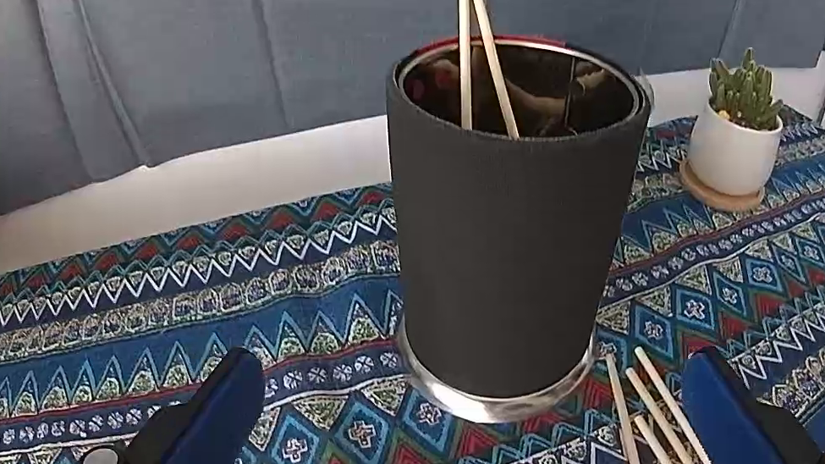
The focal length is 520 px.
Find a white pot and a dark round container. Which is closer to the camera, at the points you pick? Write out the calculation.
White pot: at (733, 157), depth ≈ 38.0 cm
Dark round container: at (507, 229), depth ≈ 18.7 cm
Depths: 18.7 < 38.0
Closer: dark round container
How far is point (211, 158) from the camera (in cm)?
44.9
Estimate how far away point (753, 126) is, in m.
0.383
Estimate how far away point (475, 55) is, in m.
0.238
